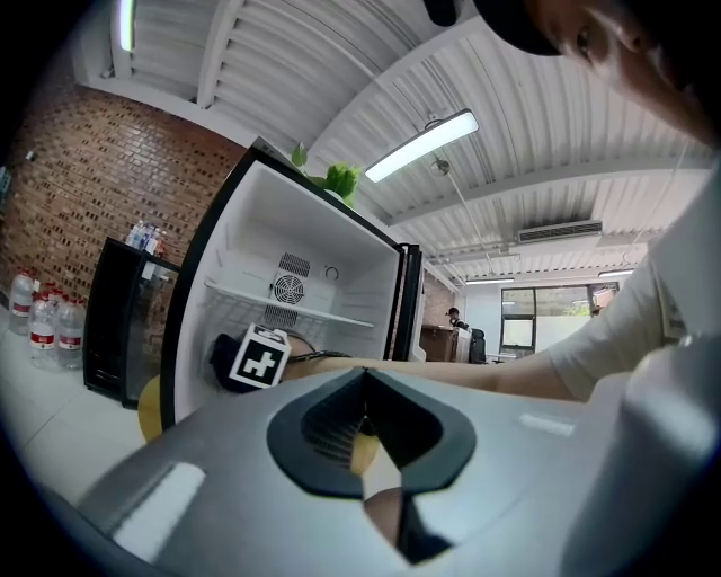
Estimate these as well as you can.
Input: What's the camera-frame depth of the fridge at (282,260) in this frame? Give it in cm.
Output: 43 cm
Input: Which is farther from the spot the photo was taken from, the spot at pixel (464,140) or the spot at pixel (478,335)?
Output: the spot at pixel (478,335)
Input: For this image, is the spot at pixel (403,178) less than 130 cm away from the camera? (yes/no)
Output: no
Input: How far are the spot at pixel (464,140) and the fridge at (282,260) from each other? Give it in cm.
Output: 211 cm
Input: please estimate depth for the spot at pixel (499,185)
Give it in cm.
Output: 161 cm
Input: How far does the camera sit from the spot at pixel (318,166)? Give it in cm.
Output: 195 cm
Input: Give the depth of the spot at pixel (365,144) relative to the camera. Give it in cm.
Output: 163 cm
